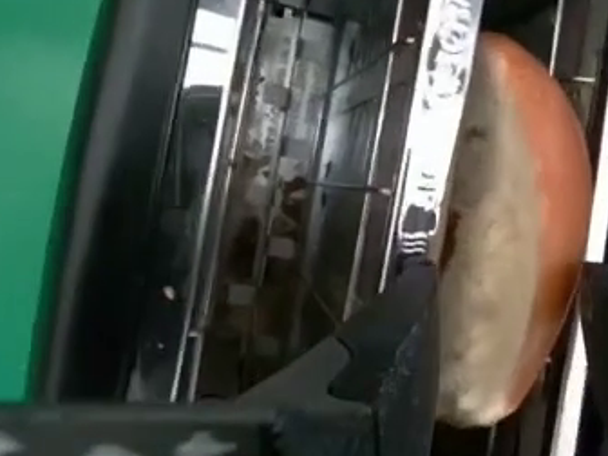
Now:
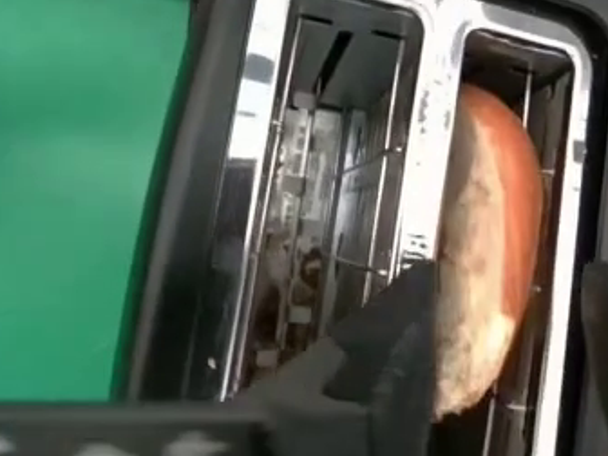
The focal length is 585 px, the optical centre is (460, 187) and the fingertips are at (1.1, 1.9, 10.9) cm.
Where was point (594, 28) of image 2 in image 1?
out of view
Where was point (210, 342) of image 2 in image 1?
[166, 269]
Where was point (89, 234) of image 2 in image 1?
[11, 170]
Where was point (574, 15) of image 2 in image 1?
out of view
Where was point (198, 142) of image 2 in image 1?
[144, 43]
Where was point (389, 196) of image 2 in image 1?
[396, 107]
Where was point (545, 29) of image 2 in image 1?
out of view
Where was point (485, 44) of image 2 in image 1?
out of view
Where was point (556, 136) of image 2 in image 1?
[599, 42]
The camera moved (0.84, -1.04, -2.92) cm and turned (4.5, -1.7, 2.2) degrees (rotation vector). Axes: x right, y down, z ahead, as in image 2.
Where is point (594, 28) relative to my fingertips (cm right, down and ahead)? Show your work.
In image 1: out of view, so can't triangulate
Depth by eye ≈ 16.8 cm
Right of the camera = (x - centre x) × depth / focal length = (594 - 460) × 16.8 / 585 = 3.8 cm
Down from the camera = (y - centre y) × depth / focal length = (28 - 187) × 16.8 / 585 = -4.6 cm
Offset = (right, down, depth) - fingertips = (3.8, -4.6, 16.8) - (1.1, 1.9, 10.9) = (2.7, -6.5, 5.9) cm
If I closed now, would that point be between the fingertips? no
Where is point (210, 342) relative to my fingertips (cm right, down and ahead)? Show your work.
In image 1: (166, 269)
Lens distortion: small
Corrected for the turn = (166, 269) rotated by (-4.5, 1.7, -2.2) degrees = (187, 326)
Disparity in x = 187 - 210 = -23 px
Pixels from centre = 187 - 460 = -273 px
Depth = (focal length × move right - pixels from centre × move ahead) / disparity = (585 × 0.84 - (-273) × (-2.92)) / (-23) = (491.4 - 797.16) / (-23) = -305.76 / (-23) = 13.3 cm
Right of the camera = (x - centre x) × depth / focal length = (210 - 460) × 13.3 / 585 = -5.7 cm
Down from the camera = (y - centre y) × depth / focal length = (342 - 187) × 13.3 / 585 = 3.5 cm
Offset = (right, down, depth) - fingertips = (-5.7, 3.5, 13.3) - (1.1, 1.9, 10.9) = (-6.8, 1.6, 2.4) cm
If I closed now, would that point be between the fingertips? no
